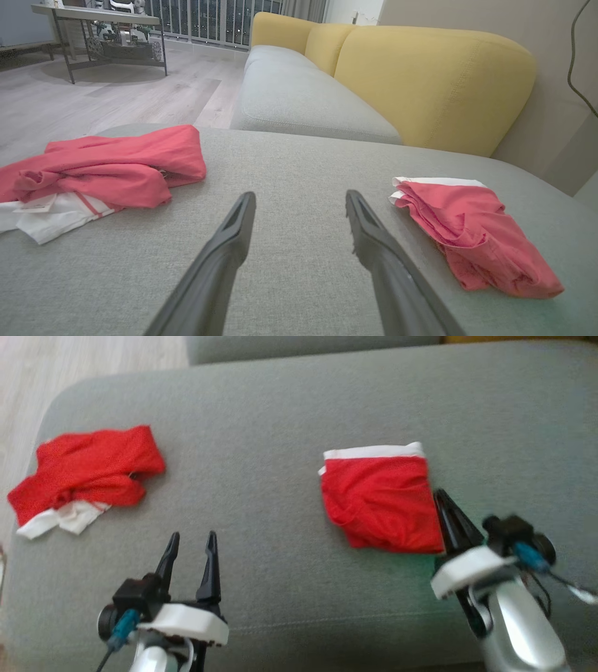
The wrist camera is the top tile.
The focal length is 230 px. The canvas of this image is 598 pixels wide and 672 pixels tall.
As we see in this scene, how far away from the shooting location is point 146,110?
1.302 meters

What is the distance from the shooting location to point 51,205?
0.678 ft

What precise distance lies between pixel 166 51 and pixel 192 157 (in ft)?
10.445

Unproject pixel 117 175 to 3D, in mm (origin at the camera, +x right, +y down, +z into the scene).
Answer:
(-183, 16, 230)

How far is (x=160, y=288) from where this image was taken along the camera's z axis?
18.5 cm

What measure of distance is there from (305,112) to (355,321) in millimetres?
580

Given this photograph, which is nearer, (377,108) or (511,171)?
(511,171)

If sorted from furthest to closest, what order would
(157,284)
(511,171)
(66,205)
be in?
(511,171) → (66,205) → (157,284)

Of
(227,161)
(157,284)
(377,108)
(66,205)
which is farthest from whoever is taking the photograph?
(377,108)

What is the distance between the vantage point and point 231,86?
1.987 m

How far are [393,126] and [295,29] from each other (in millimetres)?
1929

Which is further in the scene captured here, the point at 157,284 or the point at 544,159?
the point at 544,159

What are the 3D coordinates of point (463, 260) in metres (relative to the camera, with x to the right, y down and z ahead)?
(0.179, 0.107, 0.238)

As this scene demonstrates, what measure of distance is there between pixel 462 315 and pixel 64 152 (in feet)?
1.508

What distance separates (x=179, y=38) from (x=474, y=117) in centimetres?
355.7

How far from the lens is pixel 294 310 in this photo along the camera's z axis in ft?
0.627

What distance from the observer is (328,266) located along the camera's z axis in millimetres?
226

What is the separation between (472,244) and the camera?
8.47 inches

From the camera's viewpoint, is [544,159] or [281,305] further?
[544,159]

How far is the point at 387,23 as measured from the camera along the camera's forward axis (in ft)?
4.918

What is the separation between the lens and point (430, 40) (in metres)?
0.729

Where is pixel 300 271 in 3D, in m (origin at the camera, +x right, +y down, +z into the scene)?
(0.004, 0.106, 0.217)

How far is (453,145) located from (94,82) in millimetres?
2109
